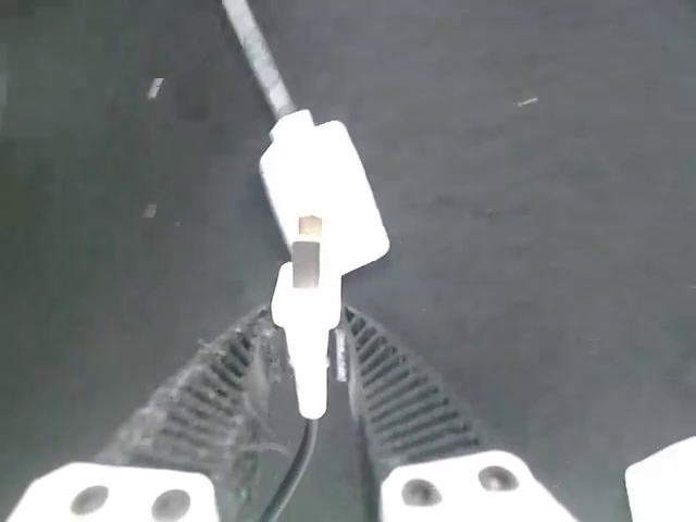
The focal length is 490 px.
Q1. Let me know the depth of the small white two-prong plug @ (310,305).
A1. roughly 120 mm

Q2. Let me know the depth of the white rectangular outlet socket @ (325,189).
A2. roughly 171 mm

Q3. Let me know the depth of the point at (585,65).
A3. roughly 205 mm

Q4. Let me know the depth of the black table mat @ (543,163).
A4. roughly 203 mm

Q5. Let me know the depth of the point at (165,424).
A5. roughly 88 mm

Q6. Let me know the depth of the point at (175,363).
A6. roughly 174 mm

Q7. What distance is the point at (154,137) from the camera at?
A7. roughly 167 mm

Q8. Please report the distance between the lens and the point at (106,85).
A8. roughly 162 mm

